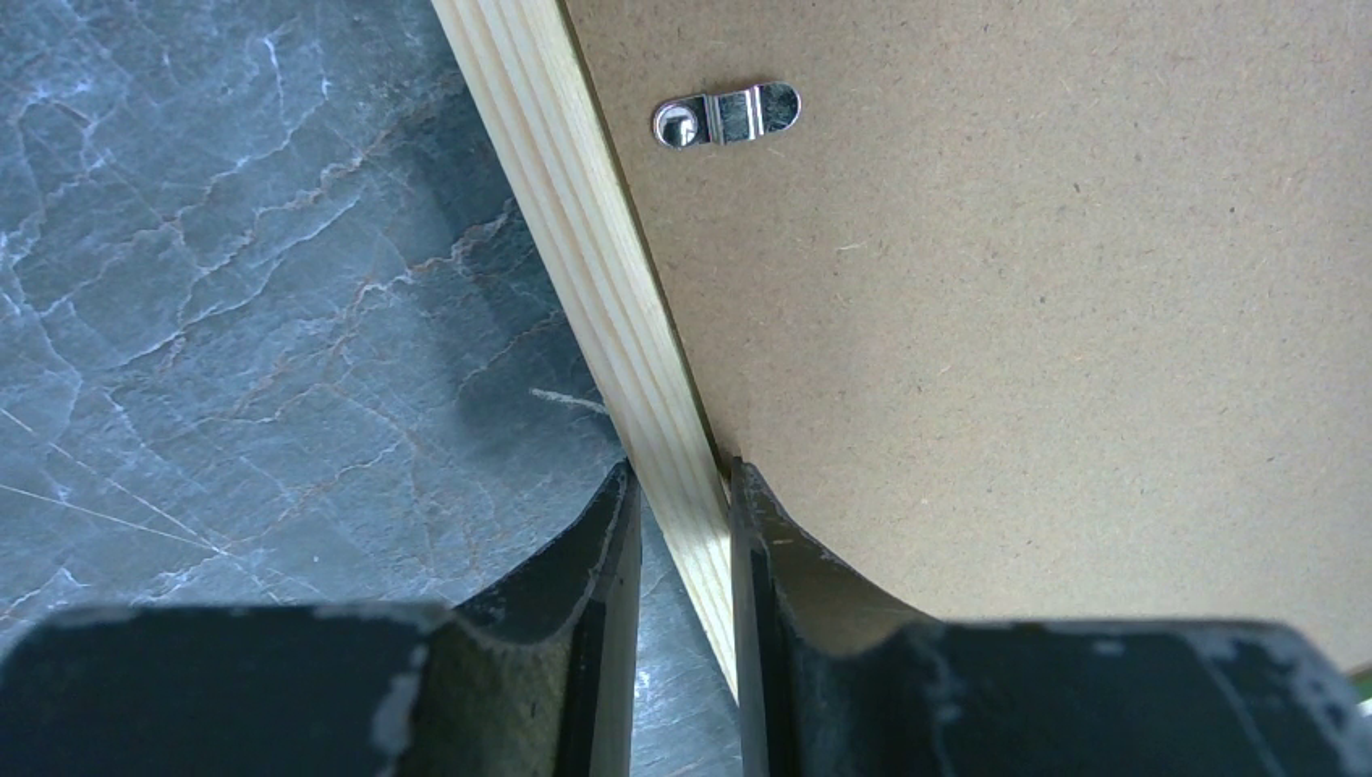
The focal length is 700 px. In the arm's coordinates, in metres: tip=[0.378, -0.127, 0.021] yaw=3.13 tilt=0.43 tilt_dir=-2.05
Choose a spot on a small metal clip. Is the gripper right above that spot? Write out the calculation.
Small metal clip: pixel (730, 117)
Spot straight below the gripper: (686, 473)
Error right in the picture ≈ 0.008 m
Error up in the picture ≈ 0.072 m
Picture right, in the arm's axes = (cos(yaw), sin(yaw)) = (cos(3.13), sin(3.13)) = (-1.000, 0.012)
Picture up, in the arm's axes = (-sin(yaw), cos(yaw)) = (-0.012, -1.000)
Move = error right × picture right + error up × picture up = 0.008 × (-1.000, 0.012) + 0.072 × (-0.012, -1.000) = (-0.009, -0.072) m
New position = tip + move = (0.378, -0.127) + (-0.009, -0.072) = (0.369, -0.199) m
Length of the move = √((-0.009)² + (-0.072)²) = 0.073 m
Lined up (within 0.02 m)? 0.073 ≥ 0.02, so no
